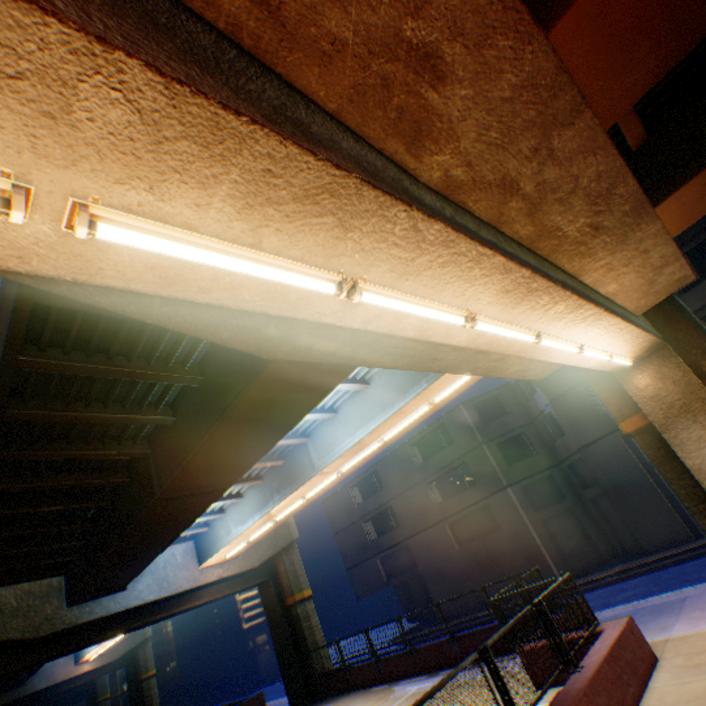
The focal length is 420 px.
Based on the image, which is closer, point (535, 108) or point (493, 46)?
point (493, 46)

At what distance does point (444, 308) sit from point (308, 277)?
2.03m

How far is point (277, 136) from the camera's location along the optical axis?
2.56m

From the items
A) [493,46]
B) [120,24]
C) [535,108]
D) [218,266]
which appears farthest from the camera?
[535,108]

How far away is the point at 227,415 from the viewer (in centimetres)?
846

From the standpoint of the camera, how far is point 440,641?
52.9ft

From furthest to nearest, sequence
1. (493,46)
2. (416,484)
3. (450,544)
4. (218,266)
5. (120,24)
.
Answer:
(416,484) > (450,544) > (493,46) > (218,266) > (120,24)

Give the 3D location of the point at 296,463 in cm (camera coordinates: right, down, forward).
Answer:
(-208, 414, 1537)

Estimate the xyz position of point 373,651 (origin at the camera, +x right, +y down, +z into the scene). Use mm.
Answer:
(940, 13462, 18284)

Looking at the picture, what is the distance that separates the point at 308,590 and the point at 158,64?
25.9 meters

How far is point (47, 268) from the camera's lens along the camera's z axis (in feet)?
8.80

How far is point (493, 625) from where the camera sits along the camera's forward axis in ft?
48.2

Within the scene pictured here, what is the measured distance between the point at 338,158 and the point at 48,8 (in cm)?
168

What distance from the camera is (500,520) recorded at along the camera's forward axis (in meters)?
25.6

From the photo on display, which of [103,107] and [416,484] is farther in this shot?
[416,484]

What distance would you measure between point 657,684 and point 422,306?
9.42m

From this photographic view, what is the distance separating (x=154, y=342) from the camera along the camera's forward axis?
8.42m

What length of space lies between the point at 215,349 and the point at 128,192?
6731 mm

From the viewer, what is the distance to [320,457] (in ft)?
47.5

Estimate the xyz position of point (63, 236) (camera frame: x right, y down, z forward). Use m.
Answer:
(-1.75, -0.70, 2.56)

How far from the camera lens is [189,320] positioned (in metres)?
4.94

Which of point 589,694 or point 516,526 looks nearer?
point 589,694

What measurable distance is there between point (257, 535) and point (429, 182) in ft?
62.8
